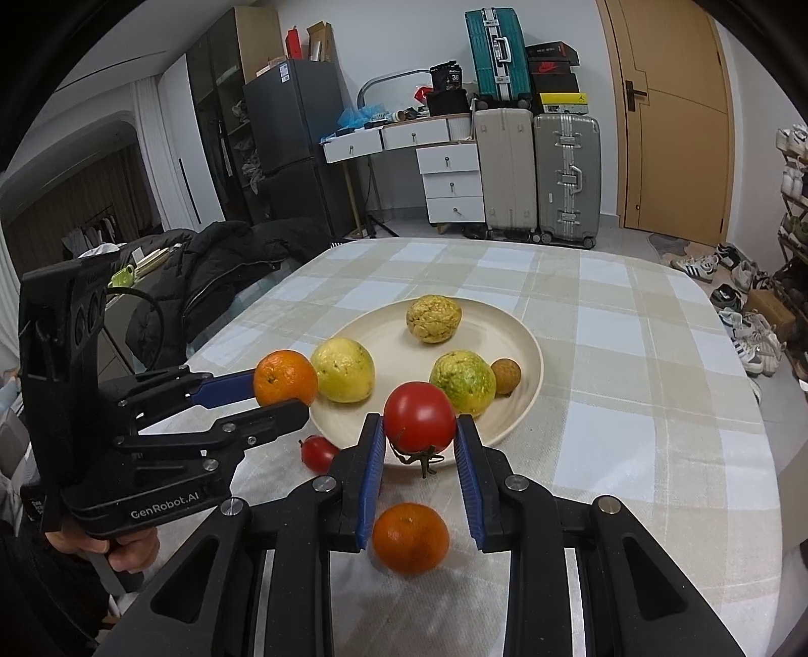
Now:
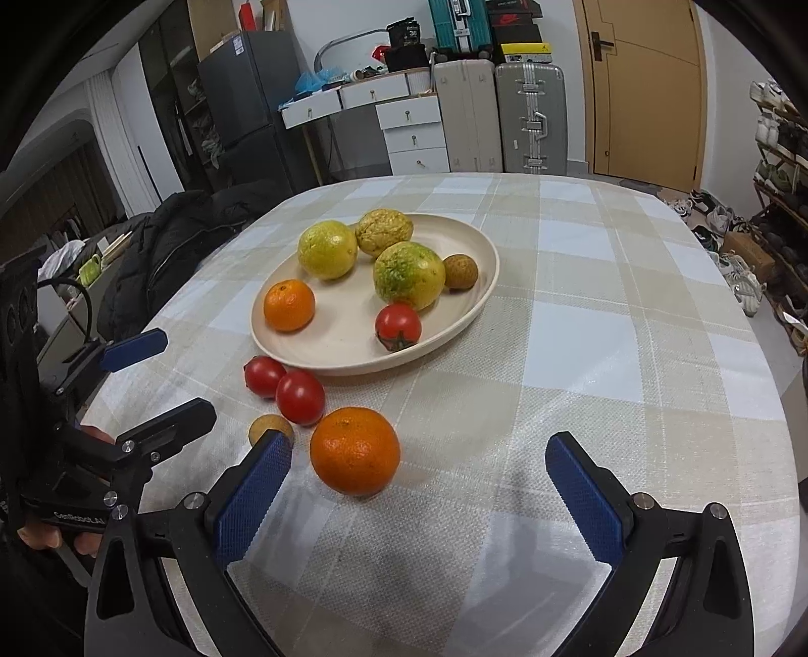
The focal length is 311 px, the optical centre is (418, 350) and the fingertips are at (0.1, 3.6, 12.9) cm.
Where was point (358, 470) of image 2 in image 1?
[416, 557]
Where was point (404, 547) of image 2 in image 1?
[444, 614]
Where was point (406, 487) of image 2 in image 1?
[450, 567]
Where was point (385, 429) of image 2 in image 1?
[439, 524]
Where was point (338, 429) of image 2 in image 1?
[400, 524]
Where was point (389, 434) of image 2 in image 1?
[442, 528]
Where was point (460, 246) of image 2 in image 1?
[505, 339]
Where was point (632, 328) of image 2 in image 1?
[652, 429]
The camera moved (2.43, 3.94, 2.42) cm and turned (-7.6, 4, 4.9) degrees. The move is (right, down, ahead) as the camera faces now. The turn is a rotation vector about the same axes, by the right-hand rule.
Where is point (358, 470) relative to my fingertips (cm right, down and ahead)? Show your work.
Same point in image 1: (416, 557)
Lens distortion: too large to triangulate
Depth: about 13.0 cm
Right of the camera: about -2.7 cm
Down from the camera: about 5.4 cm
From the fingertips = (right, down, depth) - fingertips = (-2.7, 5.4, 13.0) - (0.1, 3.6, 12.9) = (-2.8, 1.8, 0.1) cm
Between the fingers? maybe
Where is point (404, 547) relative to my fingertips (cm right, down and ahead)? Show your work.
Same point in image 1: (444, 614)
Lens distortion: too large to triangulate
Depth: about 12.9 cm
Right of the camera: about -0.7 cm
Down from the camera: about 9.6 cm
From the fingertips = (right, down, depth) - fingertips = (-0.7, 9.6, 12.9) - (0.1, 3.6, 12.9) = (-0.8, 6.0, 0.0) cm
Between the fingers? no
